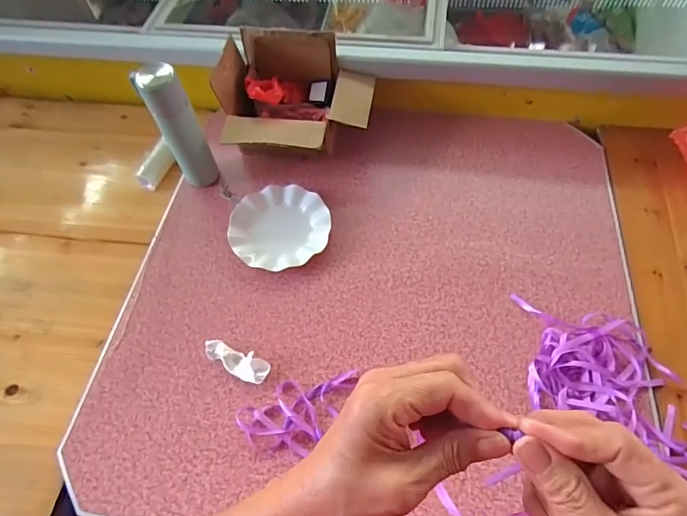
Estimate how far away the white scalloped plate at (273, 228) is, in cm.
81.0
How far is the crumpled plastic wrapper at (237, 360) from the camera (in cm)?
68.6
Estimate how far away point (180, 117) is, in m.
0.74
